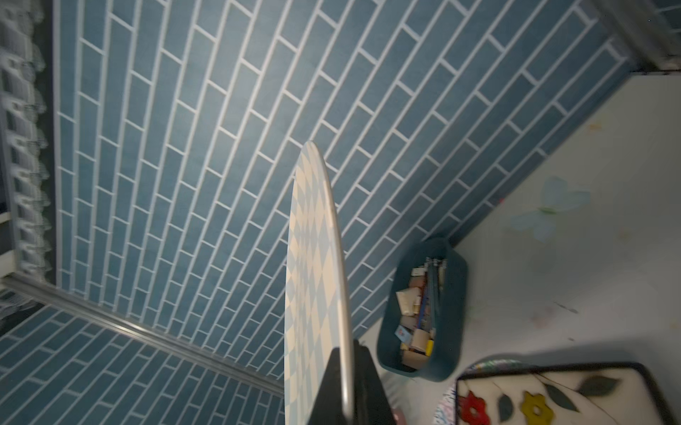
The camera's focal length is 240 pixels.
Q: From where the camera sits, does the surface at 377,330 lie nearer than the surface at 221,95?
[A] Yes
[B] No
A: [B] No
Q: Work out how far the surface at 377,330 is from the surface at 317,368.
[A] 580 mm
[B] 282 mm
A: [A] 580 mm
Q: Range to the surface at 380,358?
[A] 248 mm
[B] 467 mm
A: [B] 467 mm
